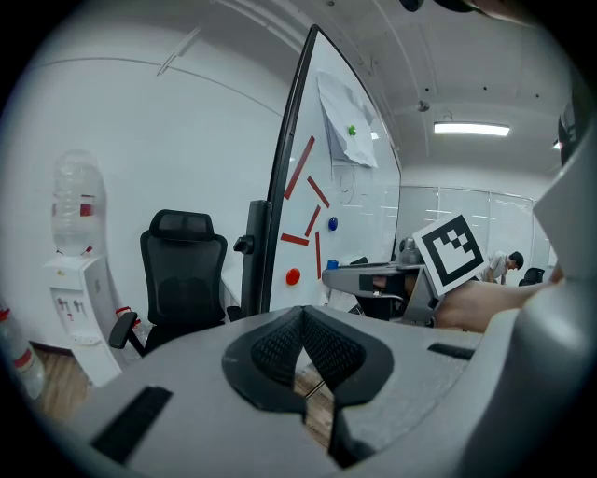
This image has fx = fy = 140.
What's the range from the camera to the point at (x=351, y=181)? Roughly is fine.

approx. 0.34 m

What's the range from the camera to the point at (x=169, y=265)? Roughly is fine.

approx. 0.59 m

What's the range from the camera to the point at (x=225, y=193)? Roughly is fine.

approx. 0.89 m

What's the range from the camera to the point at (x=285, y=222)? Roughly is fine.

approx. 0.21 m

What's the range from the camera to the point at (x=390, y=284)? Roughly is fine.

approx. 0.14 m

